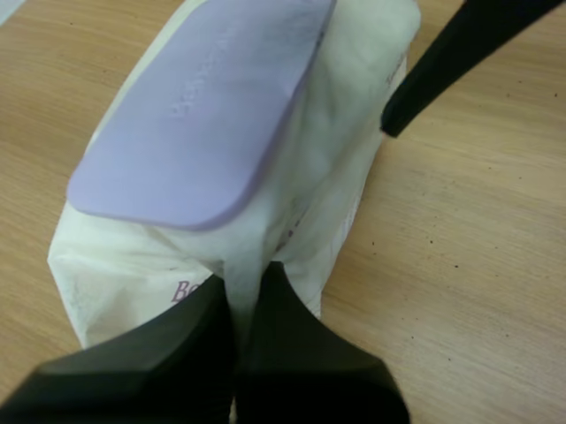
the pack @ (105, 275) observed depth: 14 cm.
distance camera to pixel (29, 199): 21 cm.
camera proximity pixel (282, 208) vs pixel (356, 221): Pixel (282, 208).
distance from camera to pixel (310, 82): 12 cm.
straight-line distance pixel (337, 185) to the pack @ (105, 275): 10 cm.
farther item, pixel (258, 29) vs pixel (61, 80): Pixel (61, 80).
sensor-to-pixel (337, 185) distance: 15 cm.
